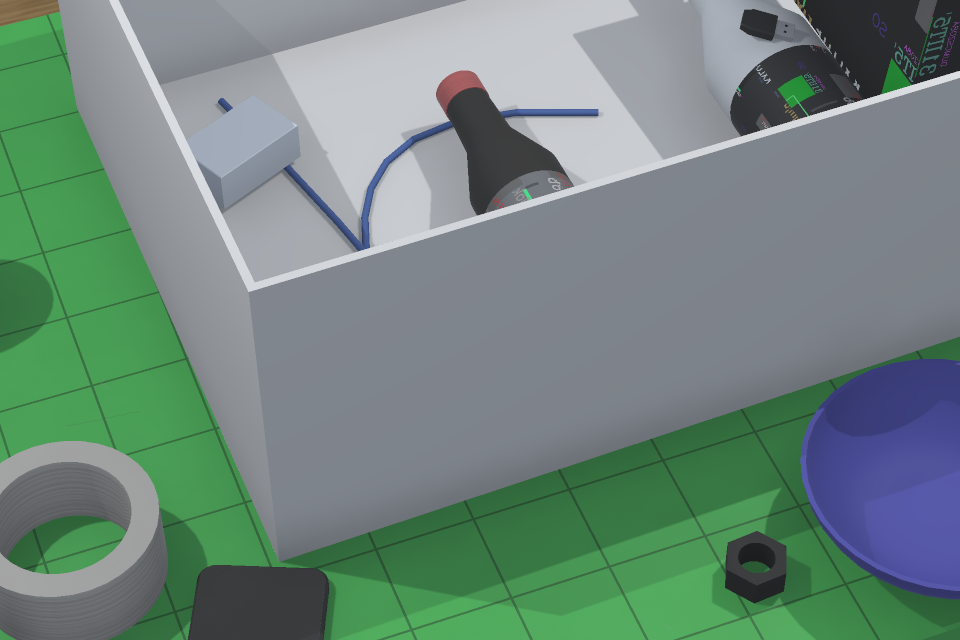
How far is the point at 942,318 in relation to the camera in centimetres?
145.0

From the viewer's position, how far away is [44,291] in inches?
59.10

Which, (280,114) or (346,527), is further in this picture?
(280,114)

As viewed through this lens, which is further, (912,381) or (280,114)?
(280,114)

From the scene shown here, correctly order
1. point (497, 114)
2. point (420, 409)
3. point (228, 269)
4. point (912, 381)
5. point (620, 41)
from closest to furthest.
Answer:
1. point (228, 269)
2. point (420, 409)
3. point (912, 381)
4. point (497, 114)
5. point (620, 41)

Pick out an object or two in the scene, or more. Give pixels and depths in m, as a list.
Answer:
- block (244, 149): 1.532 m
- USB stick (766, 26): 1.527 m

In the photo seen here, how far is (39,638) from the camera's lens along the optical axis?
1.320 m

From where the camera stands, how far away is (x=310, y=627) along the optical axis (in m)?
1.323

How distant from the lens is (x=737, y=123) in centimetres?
154.2

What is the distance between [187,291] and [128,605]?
0.604ft

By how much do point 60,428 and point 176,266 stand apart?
12.0 centimetres

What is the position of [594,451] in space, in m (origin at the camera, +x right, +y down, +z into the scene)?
(0.065, 0.075, 1.407)

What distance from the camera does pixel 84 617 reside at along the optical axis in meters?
1.307

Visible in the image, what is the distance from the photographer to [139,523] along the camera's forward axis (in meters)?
1.321

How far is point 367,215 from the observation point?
1533 mm

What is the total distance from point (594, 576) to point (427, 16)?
47.5cm

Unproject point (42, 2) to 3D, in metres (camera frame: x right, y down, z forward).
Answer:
(-0.307, -0.223, 1.729)

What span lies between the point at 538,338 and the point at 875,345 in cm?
23.8
